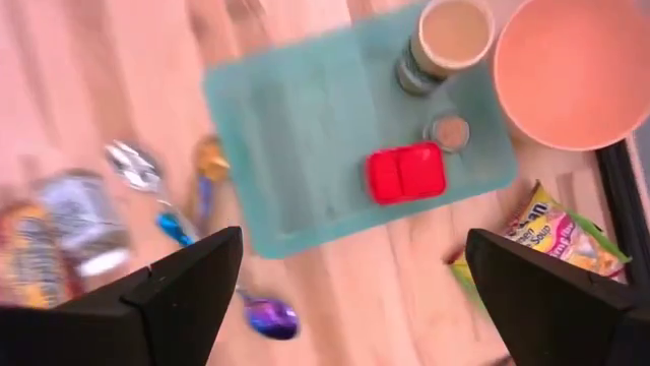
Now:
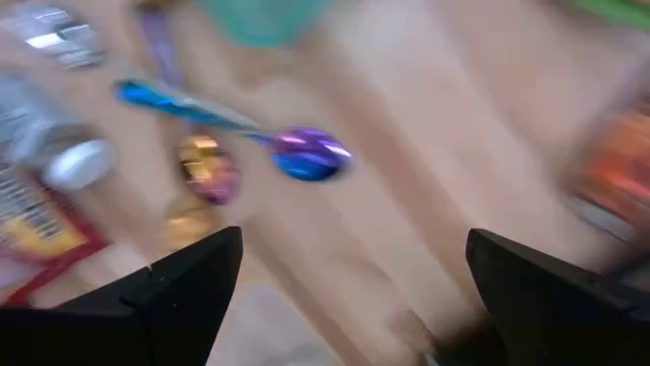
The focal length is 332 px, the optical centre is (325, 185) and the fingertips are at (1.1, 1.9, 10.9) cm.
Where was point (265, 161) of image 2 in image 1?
[239, 308]
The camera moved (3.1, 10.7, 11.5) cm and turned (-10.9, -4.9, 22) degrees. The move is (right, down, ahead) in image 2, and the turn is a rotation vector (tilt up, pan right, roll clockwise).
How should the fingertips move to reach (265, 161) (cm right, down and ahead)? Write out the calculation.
Match in image 1: (239, 308)
Lens distortion: small
Without the rotation = (239, 308) rotated by (10.9, 4.9, -22) degrees = (309, 257)
Parallax in y = 257 - 161 = 96 px
Pixels from centre = 257 - 185 = 72 px
Depth = (focal length × move down - pixels from centre × move ahead) / parallax = (332 × 10.7 - 72 × 11.5) / 96 = (3552.4 - 828) / 96 = 2724.4 / 96 = 28.4 cm
Right of the camera = (x - centre x) × depth / focal length = (265 - 325) × 28.4 / 332 = -5.1 cm
Down from the camera = (y - centre y) × depth / focal length = (161 - 185) × 28.4 / 332 = -2.1 cm
Offset = (right, down, depth) - fingertips = (-5.1, -2.1, 28.4) - (1.1, 1.9, 10.9) = (-6.2, -4.0, 17.5) cm
Would closing now pinch that exact spot? no
